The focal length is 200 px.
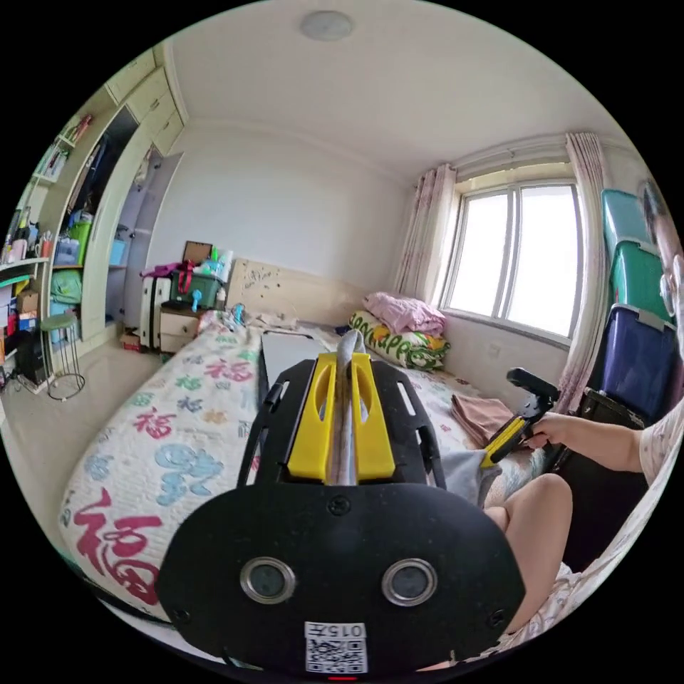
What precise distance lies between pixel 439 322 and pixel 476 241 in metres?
1.208

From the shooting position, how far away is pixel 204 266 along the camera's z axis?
5.737 ft

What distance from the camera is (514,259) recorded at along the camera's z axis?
1.462 m

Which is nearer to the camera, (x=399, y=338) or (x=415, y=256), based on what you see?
(x=399, y=338)

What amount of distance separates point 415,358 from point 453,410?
31.29 inches

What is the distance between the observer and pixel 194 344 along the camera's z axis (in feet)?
3.378

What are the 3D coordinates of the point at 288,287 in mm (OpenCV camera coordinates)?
(-697, -760, 2386)

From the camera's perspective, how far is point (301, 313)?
98.55 inches

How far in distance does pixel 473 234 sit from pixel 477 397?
1954mm

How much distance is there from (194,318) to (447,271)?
2.850 metres

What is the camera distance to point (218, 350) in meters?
1.047

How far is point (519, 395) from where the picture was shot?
1180 millimetres

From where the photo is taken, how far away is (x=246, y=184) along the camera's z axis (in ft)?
6.097

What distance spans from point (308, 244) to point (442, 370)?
220.2 centimetres

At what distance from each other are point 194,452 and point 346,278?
2.633 m

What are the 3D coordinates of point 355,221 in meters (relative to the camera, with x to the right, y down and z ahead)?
(0.150, -1.776, 2.494)

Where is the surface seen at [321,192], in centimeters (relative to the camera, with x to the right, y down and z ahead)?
(-31.0, -211.6, 222.0)

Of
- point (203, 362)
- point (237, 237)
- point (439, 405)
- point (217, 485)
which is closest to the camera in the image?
point (217, 485)

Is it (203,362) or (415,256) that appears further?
(415,256)

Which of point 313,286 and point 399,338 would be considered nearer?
point 399,338

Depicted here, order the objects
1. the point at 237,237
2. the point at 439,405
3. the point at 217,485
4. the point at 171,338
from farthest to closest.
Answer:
the point at 237,237, the point at 171,338, the point at 439,405, the point at 217,485

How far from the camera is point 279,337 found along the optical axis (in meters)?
1.662

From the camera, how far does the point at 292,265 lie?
237.2cm
